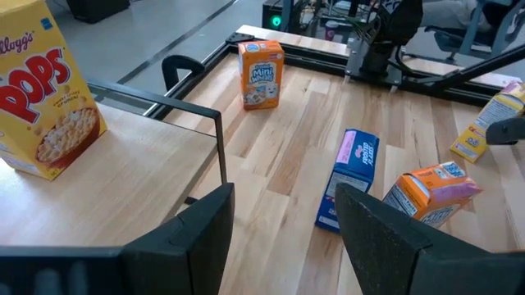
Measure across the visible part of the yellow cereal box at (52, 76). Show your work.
Real size: about 12.5 cm
Edges: (52, 18), (52, 178)
Size in pixels = 178 - 18 = 160 px
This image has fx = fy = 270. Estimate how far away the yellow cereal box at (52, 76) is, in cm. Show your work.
Depth = focal length * real size / size in pixels = 270 * 12.5 / 160 = 21.1 cm
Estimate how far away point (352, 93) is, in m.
0.600
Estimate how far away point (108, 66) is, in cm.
232.1
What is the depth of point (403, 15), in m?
0.510
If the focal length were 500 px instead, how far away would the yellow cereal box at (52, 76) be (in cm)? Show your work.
Depth = focal length * real size / size in pixels = 500 * 12.5 / 160 = 39.1 cm
